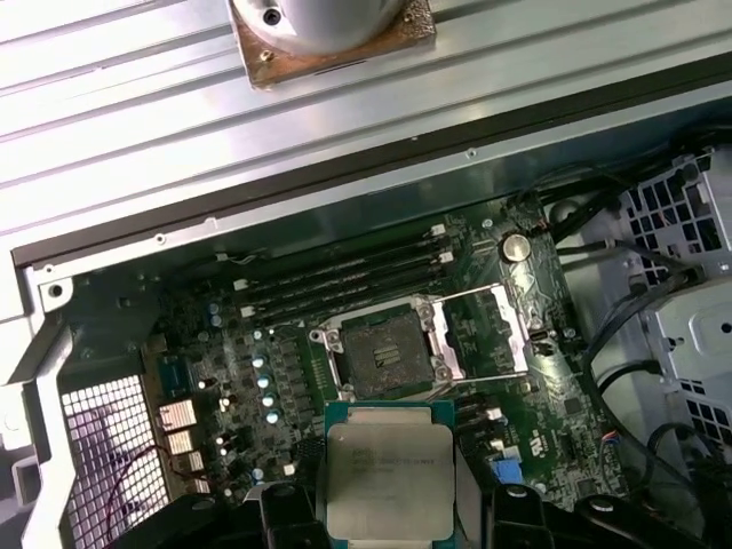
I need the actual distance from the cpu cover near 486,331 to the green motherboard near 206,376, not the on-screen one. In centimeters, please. 21.0 cm
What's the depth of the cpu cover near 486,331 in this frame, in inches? 13.2 in
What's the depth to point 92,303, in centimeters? 22.6 cm
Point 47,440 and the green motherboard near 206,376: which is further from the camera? The green motherboard near 206,376
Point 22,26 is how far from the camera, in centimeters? 37.6 cm
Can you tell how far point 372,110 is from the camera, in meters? 0.370 m
